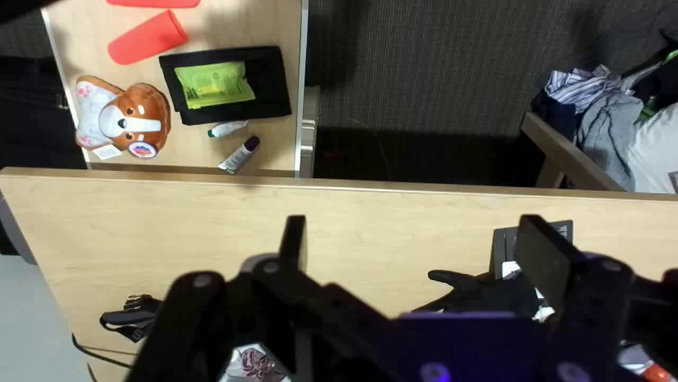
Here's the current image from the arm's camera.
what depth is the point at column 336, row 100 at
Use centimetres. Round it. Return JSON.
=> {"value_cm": 135}
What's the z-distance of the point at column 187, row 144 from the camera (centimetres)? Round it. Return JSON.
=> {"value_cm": 62}
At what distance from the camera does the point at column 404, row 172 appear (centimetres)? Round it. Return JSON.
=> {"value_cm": 152}
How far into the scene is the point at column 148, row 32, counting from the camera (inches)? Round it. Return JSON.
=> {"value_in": 21}
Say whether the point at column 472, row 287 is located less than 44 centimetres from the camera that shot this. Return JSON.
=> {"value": false}
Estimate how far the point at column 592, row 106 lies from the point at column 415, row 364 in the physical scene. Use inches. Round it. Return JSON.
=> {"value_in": 57}
